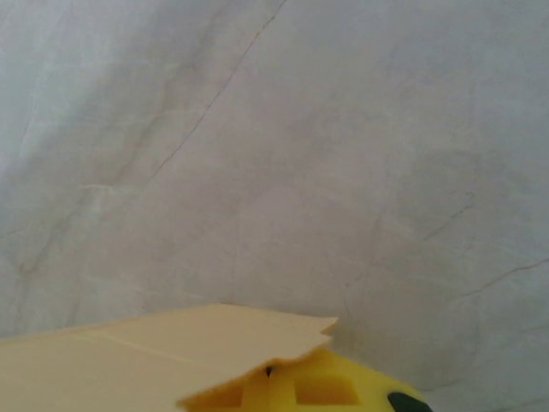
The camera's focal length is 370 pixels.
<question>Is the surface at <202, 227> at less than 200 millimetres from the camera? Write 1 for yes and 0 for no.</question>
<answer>1</answer>
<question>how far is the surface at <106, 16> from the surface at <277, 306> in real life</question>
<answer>116 millimetres</answer>
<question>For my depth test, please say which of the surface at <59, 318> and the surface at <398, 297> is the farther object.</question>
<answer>The surface at <59, 318></answer>
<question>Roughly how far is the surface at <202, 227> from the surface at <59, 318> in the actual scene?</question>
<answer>79 millimetres</answer>
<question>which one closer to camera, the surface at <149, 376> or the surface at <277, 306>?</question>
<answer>The surface at <149, 376></answer>
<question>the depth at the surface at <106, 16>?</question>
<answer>130 millimetres</answer>
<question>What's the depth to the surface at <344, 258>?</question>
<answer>97 millimetres</answer>
